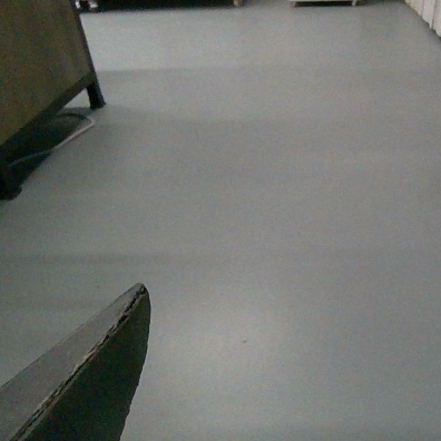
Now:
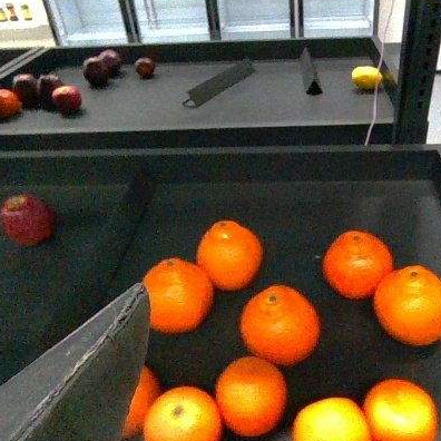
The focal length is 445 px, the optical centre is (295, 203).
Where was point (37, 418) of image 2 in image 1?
on the gripper
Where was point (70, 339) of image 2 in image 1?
on the gripper
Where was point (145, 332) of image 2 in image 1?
on the gripper
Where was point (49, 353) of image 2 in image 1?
on the gripper
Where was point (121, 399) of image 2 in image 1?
on the gripper
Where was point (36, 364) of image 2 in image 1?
on the gripper
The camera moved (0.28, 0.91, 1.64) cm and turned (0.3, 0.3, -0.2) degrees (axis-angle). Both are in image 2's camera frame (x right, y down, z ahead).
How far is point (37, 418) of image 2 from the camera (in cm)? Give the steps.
In image 1: it moves with the camera, so can't triangulate
Depth by eye ≈ 6.3 cm
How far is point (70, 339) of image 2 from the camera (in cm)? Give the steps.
In image 1: it moves with the camera, so can't triangulate
Depth by eye ≈ 7.8 cm
